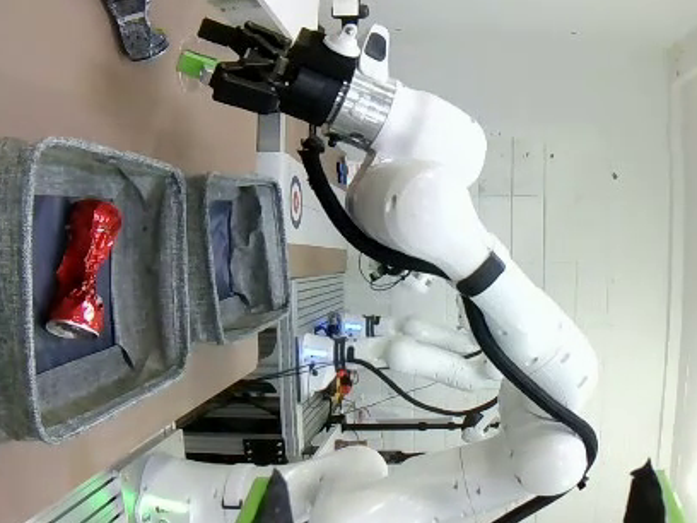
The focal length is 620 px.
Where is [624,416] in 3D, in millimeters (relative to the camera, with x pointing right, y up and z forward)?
(1729, -958, 3534)

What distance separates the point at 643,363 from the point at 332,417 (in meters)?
2.118

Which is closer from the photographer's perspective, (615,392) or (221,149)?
(221,149)

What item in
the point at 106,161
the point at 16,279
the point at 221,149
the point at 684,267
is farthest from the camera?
the point at 684,267

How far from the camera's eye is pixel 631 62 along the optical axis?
345.1 cm

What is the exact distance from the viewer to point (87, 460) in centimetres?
57.2

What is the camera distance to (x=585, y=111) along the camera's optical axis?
3.500 meters

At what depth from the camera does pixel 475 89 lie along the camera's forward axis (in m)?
3.589

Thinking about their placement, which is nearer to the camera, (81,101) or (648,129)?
(81,101)

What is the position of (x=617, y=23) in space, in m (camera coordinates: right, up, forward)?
(1.503, 1.418, 3.168)

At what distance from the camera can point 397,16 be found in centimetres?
345.2

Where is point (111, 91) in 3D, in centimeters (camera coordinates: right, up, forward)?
(-26.1, 18.8, 63.1)

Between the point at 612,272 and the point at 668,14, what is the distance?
159.0 cm

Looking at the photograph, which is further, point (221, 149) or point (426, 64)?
point (426, 64)

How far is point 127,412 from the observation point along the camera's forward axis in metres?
0.662

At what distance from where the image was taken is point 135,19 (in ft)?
2.014

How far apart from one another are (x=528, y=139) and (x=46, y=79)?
3.378 m

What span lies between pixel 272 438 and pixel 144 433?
1520 mm

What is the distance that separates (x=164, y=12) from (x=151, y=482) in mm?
700

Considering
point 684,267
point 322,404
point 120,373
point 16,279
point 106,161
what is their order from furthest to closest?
point 684,267 > point 322,404 > point 120,373 > point 106,161 > point 16,279

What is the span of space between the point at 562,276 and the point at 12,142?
11.560 feet

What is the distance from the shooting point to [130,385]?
1.975 ft

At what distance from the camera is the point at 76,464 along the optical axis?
1.799 feet
